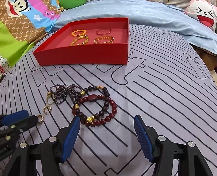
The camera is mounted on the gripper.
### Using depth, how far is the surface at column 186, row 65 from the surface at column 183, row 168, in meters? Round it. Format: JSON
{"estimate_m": 0.24}

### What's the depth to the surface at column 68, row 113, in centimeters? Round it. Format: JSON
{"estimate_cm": 16}

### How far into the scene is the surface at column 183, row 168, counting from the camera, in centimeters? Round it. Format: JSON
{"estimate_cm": 4}

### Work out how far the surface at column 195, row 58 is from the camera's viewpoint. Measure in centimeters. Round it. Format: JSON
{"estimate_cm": 23}

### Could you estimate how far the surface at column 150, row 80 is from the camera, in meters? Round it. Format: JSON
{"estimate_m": 0.19}

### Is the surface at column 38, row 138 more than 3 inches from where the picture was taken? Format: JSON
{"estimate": true}

